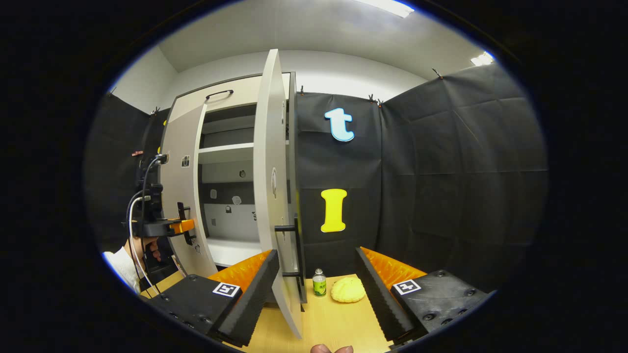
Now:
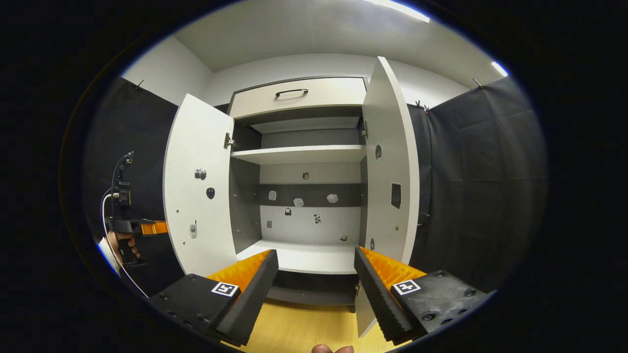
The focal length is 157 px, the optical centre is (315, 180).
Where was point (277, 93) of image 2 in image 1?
[207, 96]
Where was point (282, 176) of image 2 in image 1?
[221, 174]
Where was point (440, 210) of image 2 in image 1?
[391, 204]
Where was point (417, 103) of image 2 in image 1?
[370, 97]
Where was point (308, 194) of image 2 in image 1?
[244, 192]
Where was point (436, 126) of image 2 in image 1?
[388, 120]
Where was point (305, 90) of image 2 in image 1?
[230, 91]
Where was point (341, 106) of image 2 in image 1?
hidden
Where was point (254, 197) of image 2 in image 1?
hidden
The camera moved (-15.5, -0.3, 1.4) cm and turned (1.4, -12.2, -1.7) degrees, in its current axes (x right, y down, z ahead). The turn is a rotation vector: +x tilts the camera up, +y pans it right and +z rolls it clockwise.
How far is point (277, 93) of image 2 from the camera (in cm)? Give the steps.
Same point in image 1: (207, 96)
Lens distortion: too large to triangulate
Depth by eye ≈ 45.3 cm
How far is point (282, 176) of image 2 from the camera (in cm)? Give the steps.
Same point in image 1: (221, 174)
Lens distortion: too large to triangulate
Depth by eye ≈ 77.0 cm
